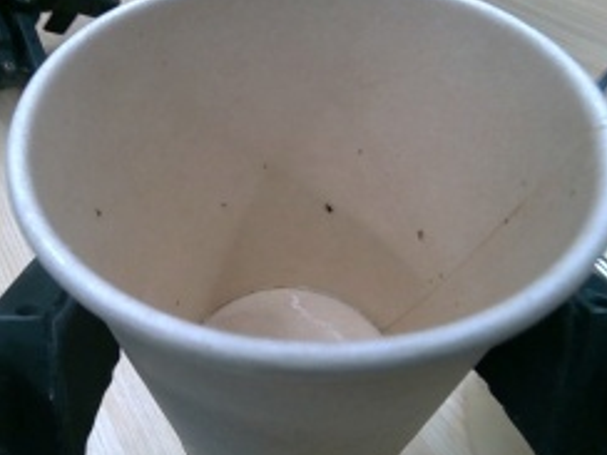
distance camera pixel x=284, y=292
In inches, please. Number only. 6.4
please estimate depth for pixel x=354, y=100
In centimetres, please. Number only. 10.5
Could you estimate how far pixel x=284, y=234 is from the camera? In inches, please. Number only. 5.8
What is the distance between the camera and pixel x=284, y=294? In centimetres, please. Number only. 16.3
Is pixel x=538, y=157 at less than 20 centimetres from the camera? yes
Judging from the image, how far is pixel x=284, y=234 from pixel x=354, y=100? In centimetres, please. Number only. 5.2
